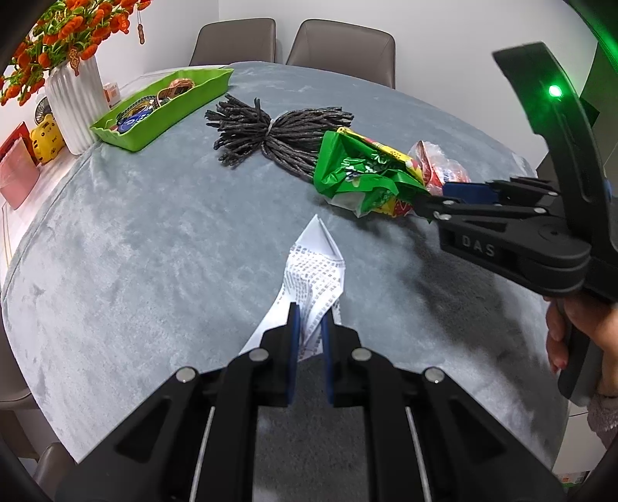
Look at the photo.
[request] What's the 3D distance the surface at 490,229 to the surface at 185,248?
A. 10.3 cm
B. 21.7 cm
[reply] B
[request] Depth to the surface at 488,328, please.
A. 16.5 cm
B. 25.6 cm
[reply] A
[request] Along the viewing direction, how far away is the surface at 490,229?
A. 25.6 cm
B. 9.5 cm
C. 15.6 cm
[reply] B
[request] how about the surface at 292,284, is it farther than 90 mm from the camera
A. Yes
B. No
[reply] A
